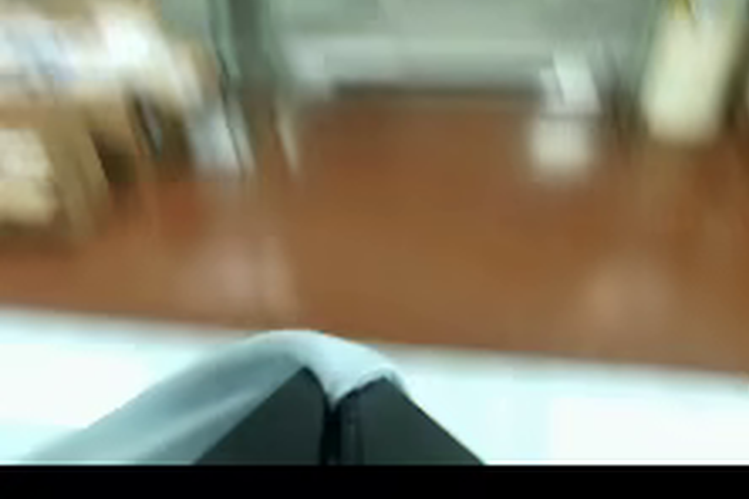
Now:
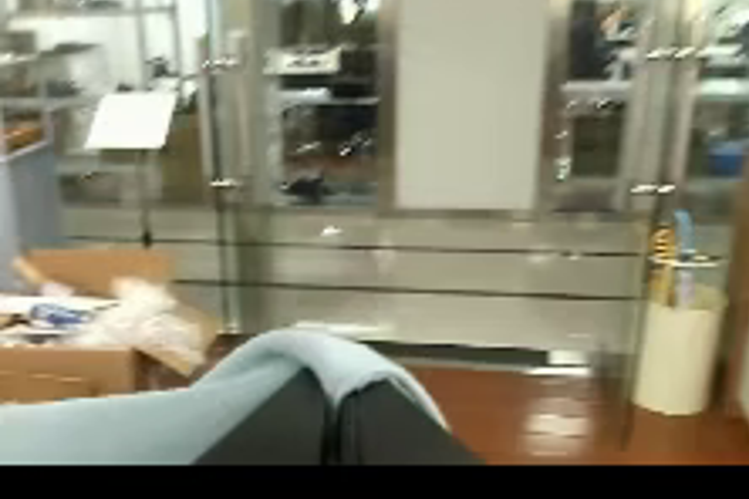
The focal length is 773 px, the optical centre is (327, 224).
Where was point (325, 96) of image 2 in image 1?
out of view
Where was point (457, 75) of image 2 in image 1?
out of view
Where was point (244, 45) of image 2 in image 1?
out of view
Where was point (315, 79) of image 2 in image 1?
out of view
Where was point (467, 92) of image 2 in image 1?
out of view
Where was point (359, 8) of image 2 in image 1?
out of view
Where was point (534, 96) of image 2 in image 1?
out of view
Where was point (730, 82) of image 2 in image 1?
out of view
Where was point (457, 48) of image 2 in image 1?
out of view
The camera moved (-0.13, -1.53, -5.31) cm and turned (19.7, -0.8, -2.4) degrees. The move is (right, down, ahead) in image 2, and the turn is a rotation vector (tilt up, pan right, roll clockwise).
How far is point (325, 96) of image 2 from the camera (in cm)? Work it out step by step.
Same point in image 1: out of view, so can't triangulate
Estimated depth ≈ 199.8 cm
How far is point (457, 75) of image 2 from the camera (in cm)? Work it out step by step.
Same point in image 1: out of view, so can't triangulate
Estimated depth ≈ 192.5 cm
